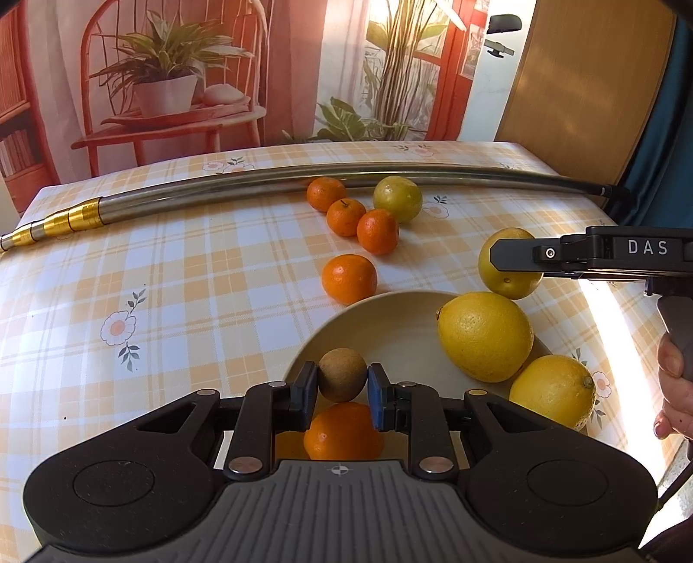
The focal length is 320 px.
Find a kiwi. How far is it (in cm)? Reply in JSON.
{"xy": [342, 370], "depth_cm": 13.3}
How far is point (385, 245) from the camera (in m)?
0.256
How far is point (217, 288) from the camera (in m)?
0.230
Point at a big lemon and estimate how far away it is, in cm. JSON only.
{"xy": [487, 337], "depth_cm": 16.4}
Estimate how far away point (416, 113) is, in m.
0.684
